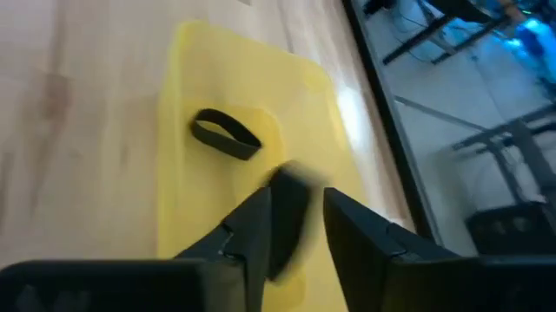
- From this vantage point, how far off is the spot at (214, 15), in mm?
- That's 279 mm.
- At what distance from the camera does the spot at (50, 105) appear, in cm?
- It's roughly 16.8 cm from the lens.
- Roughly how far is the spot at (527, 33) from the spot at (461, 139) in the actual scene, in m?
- 2.531 m
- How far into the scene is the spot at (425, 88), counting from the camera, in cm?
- Estimated at 273.6 cm.
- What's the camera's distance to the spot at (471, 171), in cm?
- The depth is 263.4 cm.
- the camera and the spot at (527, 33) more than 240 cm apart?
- Yep.
